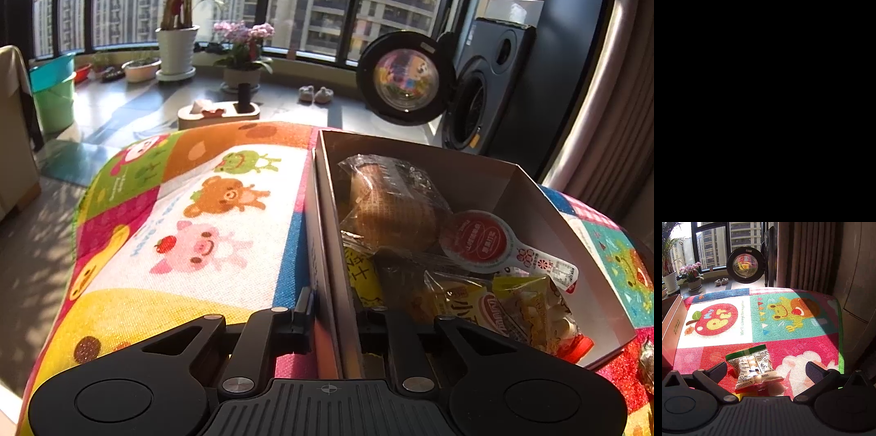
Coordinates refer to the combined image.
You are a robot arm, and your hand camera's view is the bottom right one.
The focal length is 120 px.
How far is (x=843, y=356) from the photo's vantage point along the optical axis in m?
0.201

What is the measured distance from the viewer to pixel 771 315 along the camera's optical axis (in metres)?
0.298

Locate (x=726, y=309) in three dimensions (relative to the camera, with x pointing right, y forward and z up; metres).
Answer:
(-0.117, 0.317, 0.054)

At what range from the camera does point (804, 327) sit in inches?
10.47

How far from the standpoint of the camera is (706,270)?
2031mm

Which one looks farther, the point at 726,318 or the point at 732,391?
the point at 726,318

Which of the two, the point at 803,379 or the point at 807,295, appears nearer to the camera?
the point at 803,379

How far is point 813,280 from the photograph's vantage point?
56.9cm

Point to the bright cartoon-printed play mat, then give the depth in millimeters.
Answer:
(797,337), 243 millimeters

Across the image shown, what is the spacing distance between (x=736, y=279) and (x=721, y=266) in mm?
993

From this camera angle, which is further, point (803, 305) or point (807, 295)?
point (807, 295)

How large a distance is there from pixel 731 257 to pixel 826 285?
1.252 metres

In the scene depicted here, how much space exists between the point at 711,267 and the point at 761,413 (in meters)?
2.623

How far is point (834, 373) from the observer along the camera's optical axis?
7.9 centimetres

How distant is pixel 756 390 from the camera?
151mm

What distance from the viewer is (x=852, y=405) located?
41 mm

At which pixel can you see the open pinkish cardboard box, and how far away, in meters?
(670,327), 0.200 meters

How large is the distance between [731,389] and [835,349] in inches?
8.00

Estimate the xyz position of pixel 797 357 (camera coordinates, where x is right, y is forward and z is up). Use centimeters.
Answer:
(4.9, 20.5, -5.0)
